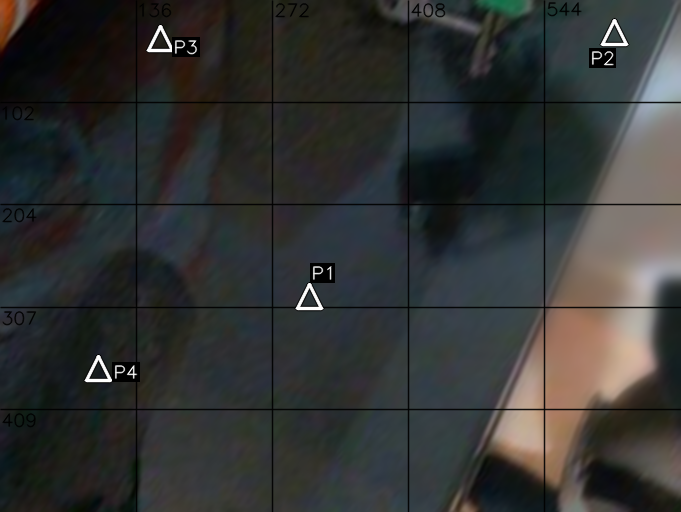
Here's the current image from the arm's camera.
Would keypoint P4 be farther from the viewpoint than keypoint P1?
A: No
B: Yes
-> A
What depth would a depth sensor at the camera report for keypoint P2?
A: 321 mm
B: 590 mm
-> A
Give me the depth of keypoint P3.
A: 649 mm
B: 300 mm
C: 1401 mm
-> B
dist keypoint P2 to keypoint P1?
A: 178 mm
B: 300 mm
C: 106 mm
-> A
